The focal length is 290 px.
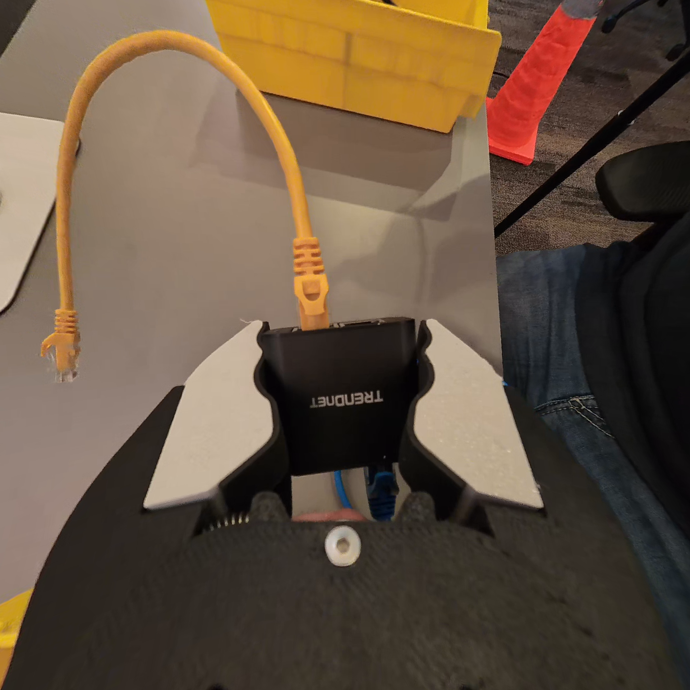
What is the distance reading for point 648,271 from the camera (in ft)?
0.927

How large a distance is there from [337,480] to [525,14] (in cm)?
260.0

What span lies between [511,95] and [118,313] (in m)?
1.564

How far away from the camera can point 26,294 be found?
25.9 cm

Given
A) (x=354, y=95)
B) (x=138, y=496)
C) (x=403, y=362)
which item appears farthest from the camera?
(x=354, y=95)

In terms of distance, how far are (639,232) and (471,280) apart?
1.540m

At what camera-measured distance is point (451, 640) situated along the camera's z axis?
4.0 centimetres

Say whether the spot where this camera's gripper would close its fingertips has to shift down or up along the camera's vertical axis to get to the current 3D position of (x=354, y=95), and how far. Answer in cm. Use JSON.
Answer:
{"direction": "up", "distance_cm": 27.2}

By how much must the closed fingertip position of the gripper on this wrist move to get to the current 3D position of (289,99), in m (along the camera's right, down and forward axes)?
(-0.067, -0.286, 0.206)

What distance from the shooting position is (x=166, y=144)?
316 millimetres

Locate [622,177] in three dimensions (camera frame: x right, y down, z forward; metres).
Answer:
(0.272, -0.164, 0.283)

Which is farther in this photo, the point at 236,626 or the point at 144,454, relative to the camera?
the point at 144,454

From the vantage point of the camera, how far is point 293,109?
34.5cm

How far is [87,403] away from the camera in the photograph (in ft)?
0.788

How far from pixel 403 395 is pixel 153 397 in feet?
0.771

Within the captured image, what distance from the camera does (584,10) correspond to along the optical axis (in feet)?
2.963

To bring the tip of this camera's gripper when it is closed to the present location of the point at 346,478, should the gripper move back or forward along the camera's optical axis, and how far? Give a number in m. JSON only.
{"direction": "forward", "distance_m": 0.101}

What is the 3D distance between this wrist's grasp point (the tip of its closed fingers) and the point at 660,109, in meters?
2.477

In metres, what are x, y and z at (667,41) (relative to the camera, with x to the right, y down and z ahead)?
(1.871, -1.756, 1.677)

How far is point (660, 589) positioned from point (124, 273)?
531 millimetres

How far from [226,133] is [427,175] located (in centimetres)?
23.5

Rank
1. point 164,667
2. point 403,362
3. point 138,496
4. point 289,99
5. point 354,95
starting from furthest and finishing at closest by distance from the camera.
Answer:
point 289,99, point 354,95, point 403,362, point 138,496, point 164,667

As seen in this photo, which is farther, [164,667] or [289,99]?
[289,99]

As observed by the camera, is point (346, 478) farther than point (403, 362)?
Yes

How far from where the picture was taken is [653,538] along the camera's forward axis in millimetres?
239

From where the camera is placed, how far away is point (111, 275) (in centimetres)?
27.1

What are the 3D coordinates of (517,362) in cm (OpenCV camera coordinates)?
(20.0, 2.1, 33.6)
